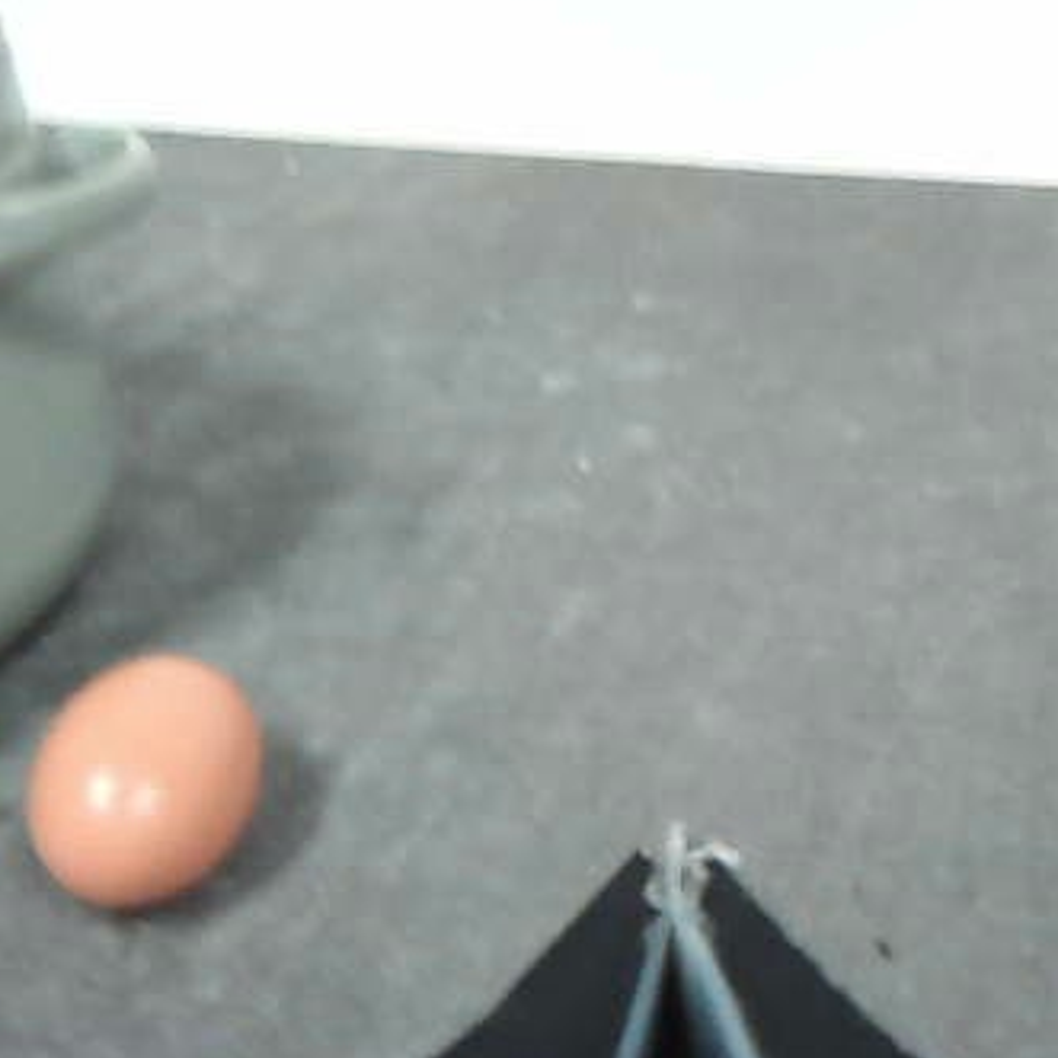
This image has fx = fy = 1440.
(1) How far from the camera would you say the egg is?
Solution: around 28.1cm
(2) What gripper opening do I need for the egg?
Solution: around 5.2cm
